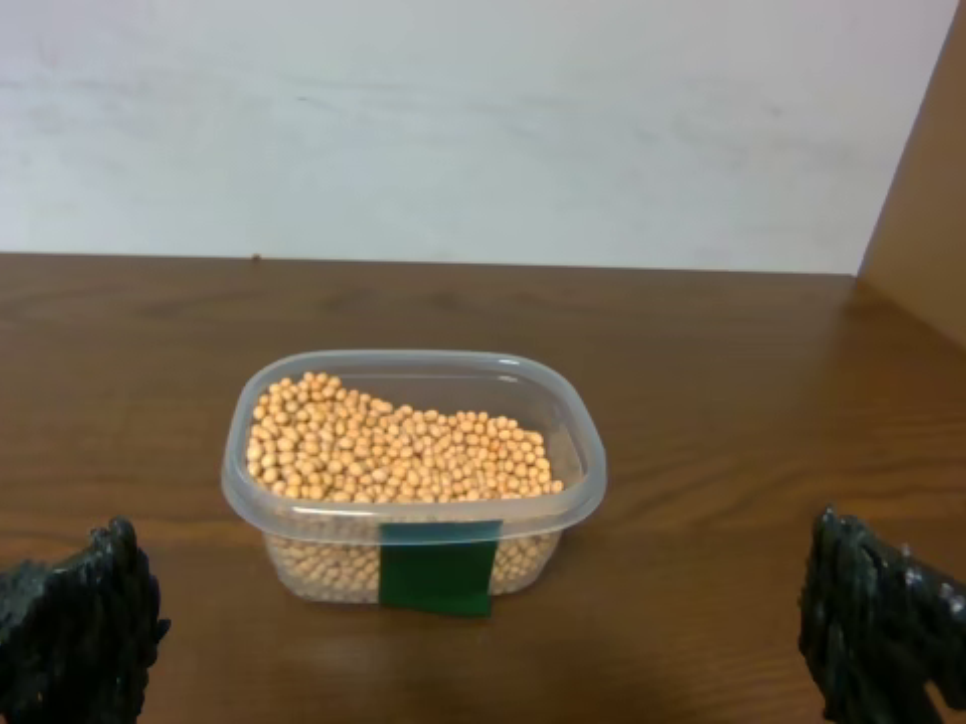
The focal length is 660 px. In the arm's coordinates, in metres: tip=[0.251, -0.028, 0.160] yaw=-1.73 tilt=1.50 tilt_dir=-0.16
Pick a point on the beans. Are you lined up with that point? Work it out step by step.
Beans: at (397, 447)
Where the gripper would land, going straight down: below the image
Offset right in the image: about -0.024 m
Offset up in the image: about 0.177 m
Image right, in the arm's axes = (cos(yaw), sin(yaw)) = (cos(-1.73), sin(-1.73)) = (-0.159, -0.987)
Image up, in the arm's axes = (-sin(yaw), cos(yaw)) = (0.987, -0.159)
Move = offset right * image right + offset up * image up = -0.024 * (-0.159, -0.987) + 0.177 * (0.987, -0.159) = (0.179, -0.004) m
Goal = tip + move = (0.251, -0.028) + (0.179, -0.004) = (0.430, -0.032) m
Length of the move = sqrt(0.179^2 + (-0.004)^2) = 0.179 m
Lined up (within 0.02 m)? 0.179 >= 0.02, so no
